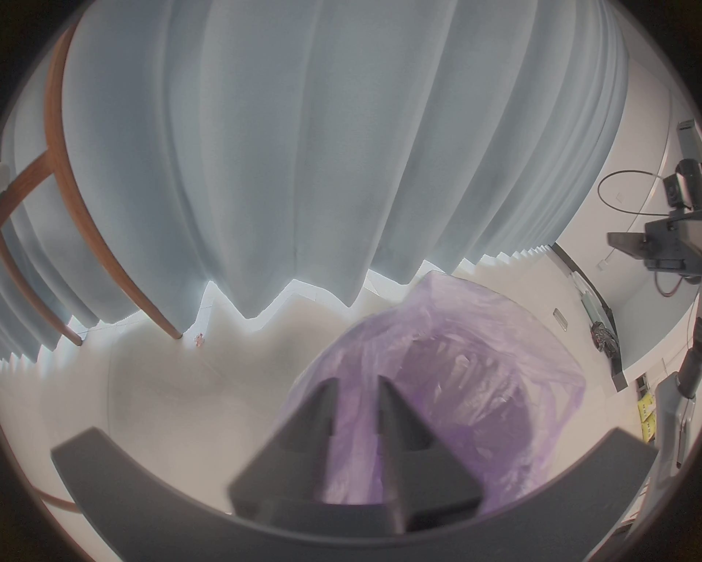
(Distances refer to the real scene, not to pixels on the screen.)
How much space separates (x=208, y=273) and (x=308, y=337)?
266 millimetres

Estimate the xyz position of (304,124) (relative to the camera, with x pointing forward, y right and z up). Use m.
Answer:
(0.210, -0.062, 0.216)

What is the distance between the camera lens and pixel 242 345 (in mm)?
340

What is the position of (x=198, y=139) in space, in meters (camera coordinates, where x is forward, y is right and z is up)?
(0.129, -0.153, 0.143)

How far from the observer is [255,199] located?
0.224 m

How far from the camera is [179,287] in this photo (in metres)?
0.272

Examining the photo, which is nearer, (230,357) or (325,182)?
(325,182)

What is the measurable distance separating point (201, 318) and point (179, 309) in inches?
3.21

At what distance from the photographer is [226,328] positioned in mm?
353

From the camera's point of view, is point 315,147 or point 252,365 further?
point 252,365

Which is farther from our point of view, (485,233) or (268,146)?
(485,233)

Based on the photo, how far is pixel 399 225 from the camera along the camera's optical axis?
15.22 inches

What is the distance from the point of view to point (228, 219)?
0.651 feet

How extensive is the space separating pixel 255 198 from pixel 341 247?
6.42 inches

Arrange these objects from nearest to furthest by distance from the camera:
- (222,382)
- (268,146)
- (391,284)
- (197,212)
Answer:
(268,146)
(197,212)
(222,382)
(391,284)

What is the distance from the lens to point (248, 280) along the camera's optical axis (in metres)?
0.289

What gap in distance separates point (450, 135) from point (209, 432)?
0.643 metres

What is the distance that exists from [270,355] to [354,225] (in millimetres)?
291

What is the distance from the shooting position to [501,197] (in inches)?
14.44

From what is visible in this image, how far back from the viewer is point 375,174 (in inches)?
8.87

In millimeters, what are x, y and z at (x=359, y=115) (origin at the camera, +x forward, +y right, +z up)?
(182, 12, 200)

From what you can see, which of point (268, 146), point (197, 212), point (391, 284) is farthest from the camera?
point (391, 284)

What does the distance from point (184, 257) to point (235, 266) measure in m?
0.152
